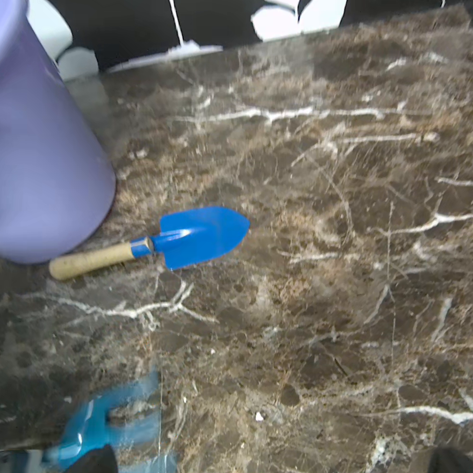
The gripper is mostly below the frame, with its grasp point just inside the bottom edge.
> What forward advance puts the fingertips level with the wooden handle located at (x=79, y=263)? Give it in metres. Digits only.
0.241
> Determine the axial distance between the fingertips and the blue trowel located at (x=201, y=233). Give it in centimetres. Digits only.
26.2
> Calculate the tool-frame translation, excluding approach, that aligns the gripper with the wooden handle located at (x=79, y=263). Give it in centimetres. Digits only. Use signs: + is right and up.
(-19.9, -5.1)
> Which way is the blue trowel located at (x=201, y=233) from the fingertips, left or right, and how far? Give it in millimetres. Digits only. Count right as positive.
-74
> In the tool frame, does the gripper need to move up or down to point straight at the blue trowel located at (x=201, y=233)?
down
